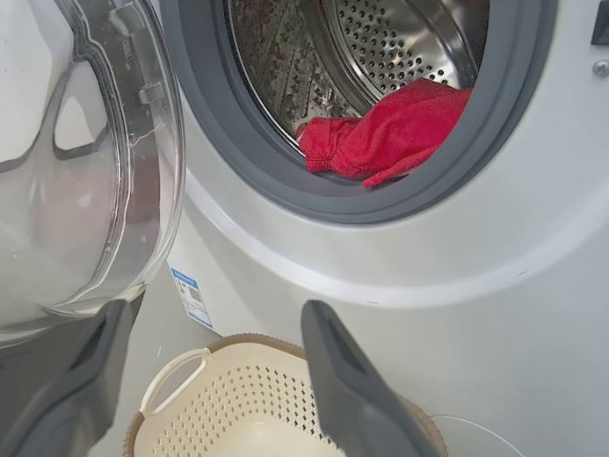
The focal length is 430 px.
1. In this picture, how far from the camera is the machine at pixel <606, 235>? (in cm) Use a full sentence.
The machine at pixel <606, 235> lies at roughly 29.1 cm from the camera.
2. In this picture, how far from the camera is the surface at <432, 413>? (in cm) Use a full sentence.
The surface at <432, 413> lies at roughly 47.0 cm from the camera.
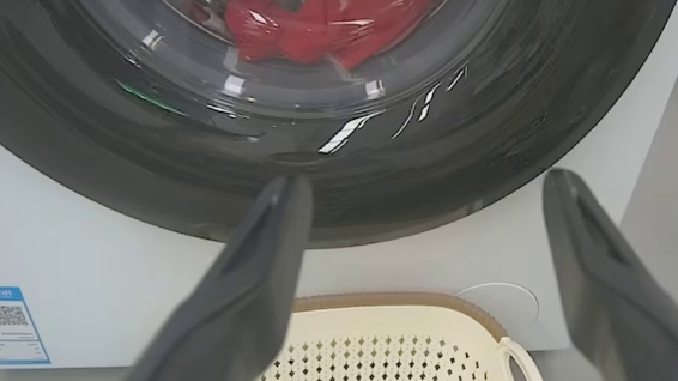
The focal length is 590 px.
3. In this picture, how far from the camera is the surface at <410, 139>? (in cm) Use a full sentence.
The surface at <410, 139> lies at roughly 46.2 cm from the camera.
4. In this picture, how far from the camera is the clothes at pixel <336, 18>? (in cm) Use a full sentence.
The clothes at pixel <336, 18> lies at roughly 47.5 cm from the camera.
